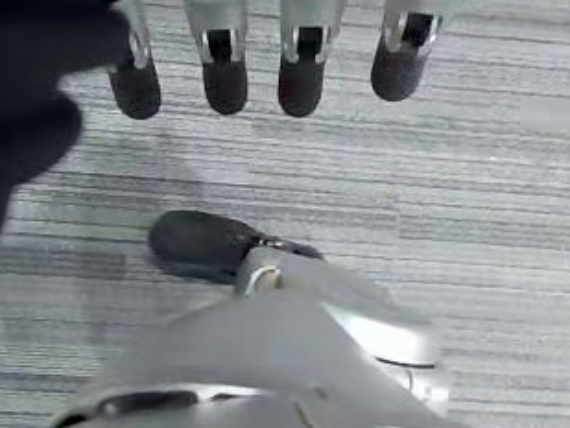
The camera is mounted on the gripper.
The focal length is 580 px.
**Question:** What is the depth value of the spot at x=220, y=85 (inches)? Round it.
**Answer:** About 7in

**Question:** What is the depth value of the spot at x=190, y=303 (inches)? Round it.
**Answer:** About 23in

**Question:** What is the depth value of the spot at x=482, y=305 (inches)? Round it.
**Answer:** About 25in

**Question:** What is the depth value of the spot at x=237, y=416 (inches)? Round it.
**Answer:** About 4in

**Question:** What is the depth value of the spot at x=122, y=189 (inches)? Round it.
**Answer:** About 22in

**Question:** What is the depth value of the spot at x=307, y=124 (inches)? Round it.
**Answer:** About 24in

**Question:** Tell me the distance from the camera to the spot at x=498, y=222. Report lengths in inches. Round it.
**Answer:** About 25in

